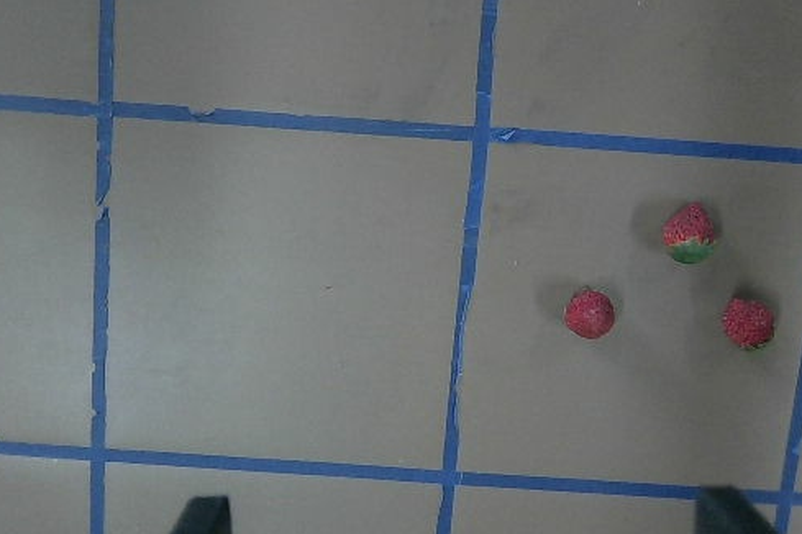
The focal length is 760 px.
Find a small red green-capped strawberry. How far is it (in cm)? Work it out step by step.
Pixel: (688, 231)
Edges: (676, 213), (703, 260)
Size in the image = sqrt((703 - 676)^2 + (260 - 213)^2) = 54 px
True size ≈ 3.4 cm
Depth = focal length * true size / size in the image = 760 * 3.4 / 54 = 47.9 cm
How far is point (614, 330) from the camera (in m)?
0.514
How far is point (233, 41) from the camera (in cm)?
48.5
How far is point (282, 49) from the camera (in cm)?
48.6
